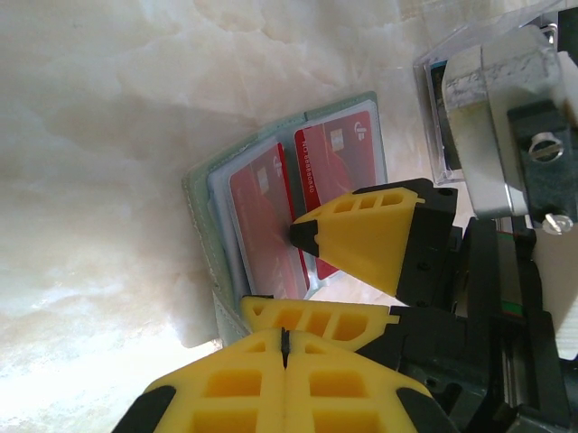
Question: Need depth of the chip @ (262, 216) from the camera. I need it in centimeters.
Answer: The chip @ (262, 216) sits about 15.6 centimeters away.

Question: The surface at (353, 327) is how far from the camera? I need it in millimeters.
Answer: 113 millimeters, roughly.

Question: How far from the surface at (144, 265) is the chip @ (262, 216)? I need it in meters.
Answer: Around 0.053 meters.

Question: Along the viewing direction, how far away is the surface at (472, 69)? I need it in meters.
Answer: The surface at (472, 69) sits about 0.087 meters away.

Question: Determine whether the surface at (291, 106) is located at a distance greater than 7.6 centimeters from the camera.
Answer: yes

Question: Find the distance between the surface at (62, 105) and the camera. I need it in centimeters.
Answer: It's 11.9 centimeters away.

